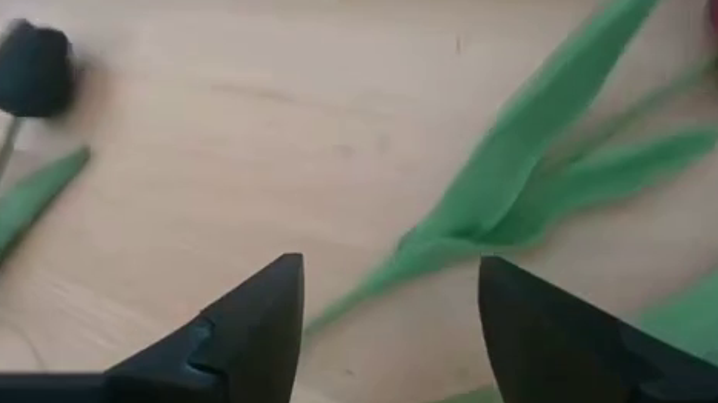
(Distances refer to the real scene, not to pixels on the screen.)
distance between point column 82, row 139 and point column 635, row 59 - 23.1 centimeters
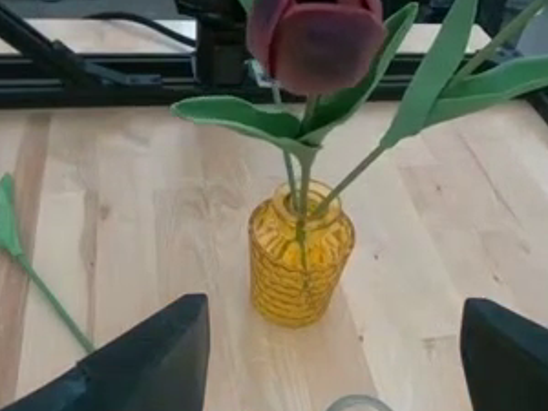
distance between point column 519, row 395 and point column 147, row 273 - 39.7 centimeters
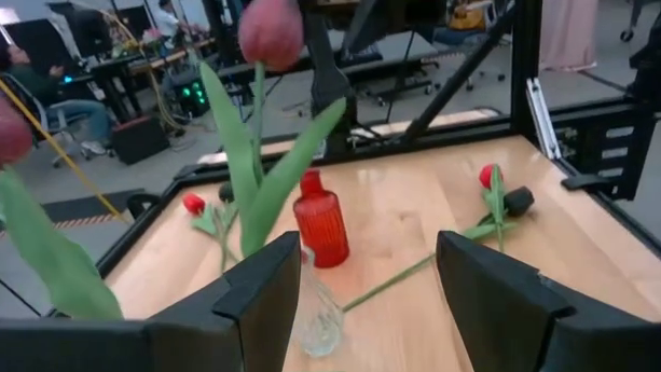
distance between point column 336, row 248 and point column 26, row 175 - 512.5 centimeters
